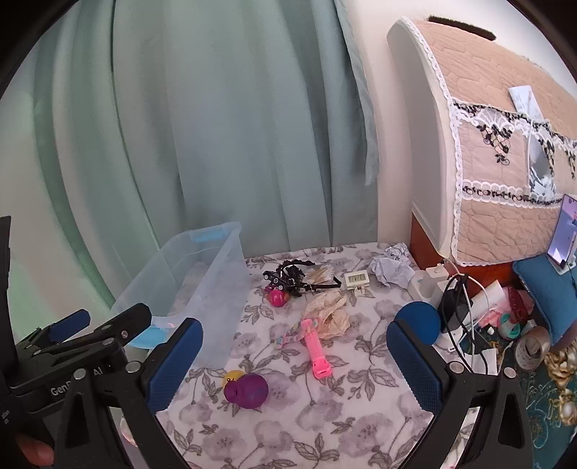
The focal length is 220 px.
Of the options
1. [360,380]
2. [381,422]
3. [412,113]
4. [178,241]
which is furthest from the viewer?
[178,241]

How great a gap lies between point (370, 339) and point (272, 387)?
18.5 centimetres

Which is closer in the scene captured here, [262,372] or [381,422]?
[381,422]

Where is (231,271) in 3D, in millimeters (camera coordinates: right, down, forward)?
(-124, 36, 448)

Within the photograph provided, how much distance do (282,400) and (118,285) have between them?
1.478ft

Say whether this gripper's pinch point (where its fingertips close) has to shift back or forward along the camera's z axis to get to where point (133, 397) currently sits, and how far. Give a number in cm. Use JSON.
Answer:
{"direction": "back", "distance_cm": 8.2}

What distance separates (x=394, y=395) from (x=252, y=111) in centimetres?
58.4

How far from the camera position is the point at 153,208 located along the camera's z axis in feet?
1.743

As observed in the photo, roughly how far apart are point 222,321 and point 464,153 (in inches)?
20.40

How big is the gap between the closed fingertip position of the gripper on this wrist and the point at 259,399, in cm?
24.2

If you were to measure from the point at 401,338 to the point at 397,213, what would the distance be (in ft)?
1.676

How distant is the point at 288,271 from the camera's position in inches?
19.58

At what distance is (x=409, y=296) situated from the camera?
403 mm

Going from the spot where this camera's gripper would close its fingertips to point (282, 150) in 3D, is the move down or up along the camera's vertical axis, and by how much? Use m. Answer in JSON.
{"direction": "up", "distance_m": 0.258}

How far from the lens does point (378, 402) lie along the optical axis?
25.0cm

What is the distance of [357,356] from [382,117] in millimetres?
488

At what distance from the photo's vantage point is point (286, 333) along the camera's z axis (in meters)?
0.403

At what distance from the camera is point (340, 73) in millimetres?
322

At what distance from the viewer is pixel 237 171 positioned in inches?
19.29

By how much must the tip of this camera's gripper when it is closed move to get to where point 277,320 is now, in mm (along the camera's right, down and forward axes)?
(-30, 99, 310)

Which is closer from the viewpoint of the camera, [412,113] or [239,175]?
[412,113]

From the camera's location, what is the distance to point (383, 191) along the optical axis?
1.643 feet

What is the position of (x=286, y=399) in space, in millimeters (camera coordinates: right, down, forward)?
(-8, 225, 291)

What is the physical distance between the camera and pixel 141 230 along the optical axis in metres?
0.514

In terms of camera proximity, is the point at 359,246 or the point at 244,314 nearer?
the point at 244,314

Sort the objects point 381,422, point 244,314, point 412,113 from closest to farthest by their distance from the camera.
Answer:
point 381,422
point 412,113
point 244,314

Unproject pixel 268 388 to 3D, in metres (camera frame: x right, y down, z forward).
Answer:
(-0.037, 0.219, 0.311)
